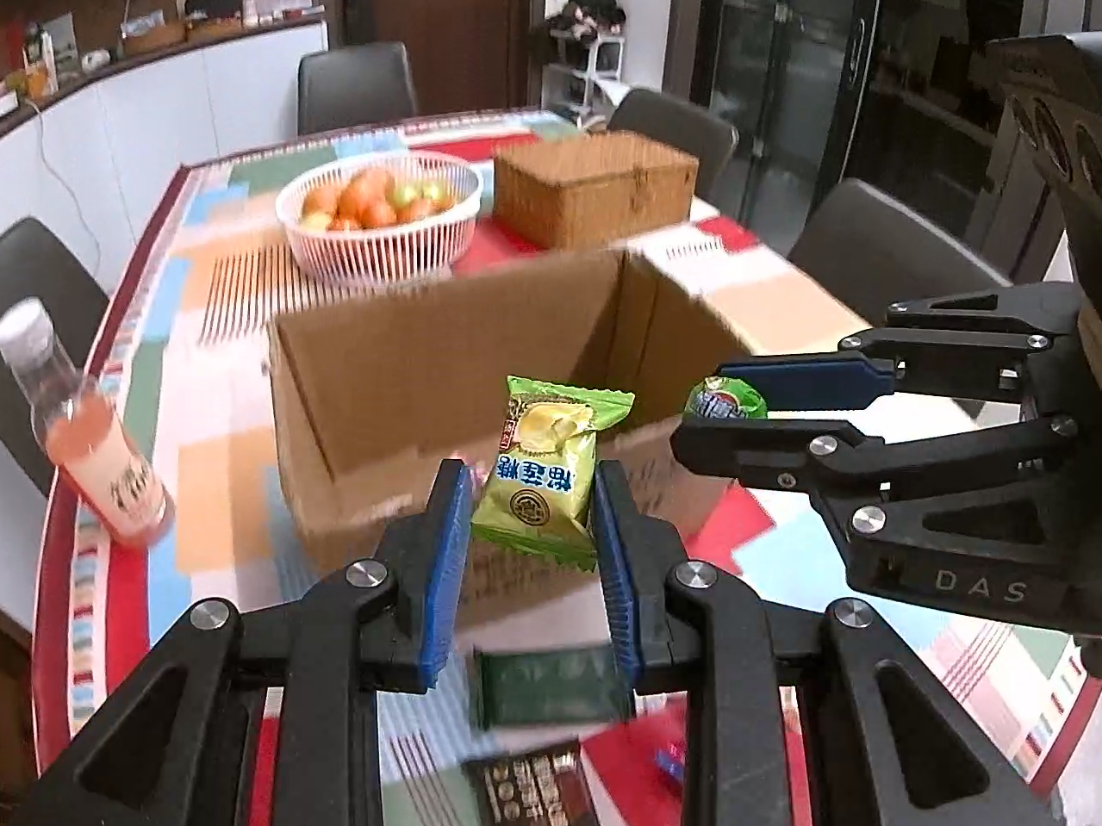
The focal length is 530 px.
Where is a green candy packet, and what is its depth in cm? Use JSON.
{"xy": [547, 463], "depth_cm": 12.0}
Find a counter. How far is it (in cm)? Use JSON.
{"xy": [227, 515], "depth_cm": 33.5}
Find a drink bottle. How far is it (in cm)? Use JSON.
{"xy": [84, 429], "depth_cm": 24.1}
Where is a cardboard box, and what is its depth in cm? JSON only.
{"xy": [468, 412], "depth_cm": 37.8}
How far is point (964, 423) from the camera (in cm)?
42.2
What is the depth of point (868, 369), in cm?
13.4
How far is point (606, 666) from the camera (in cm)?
26.5
